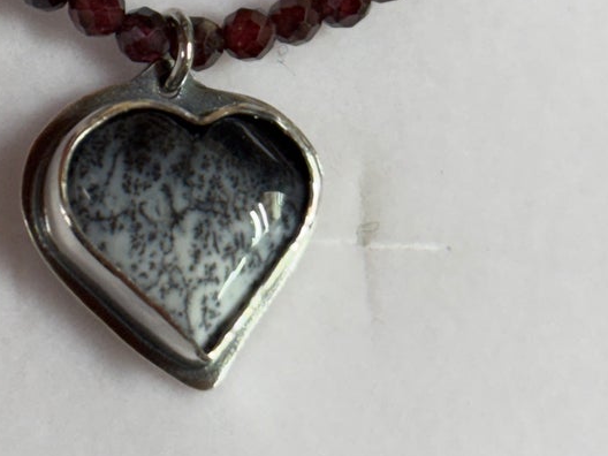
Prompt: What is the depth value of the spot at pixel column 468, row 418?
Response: 216 mm

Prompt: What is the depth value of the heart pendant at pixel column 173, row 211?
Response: 212 mm

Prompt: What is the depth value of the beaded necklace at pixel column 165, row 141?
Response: 214 mm

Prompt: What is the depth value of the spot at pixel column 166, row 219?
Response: 211 mm

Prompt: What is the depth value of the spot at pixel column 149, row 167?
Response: 212 mm

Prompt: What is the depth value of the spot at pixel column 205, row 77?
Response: 222 mm

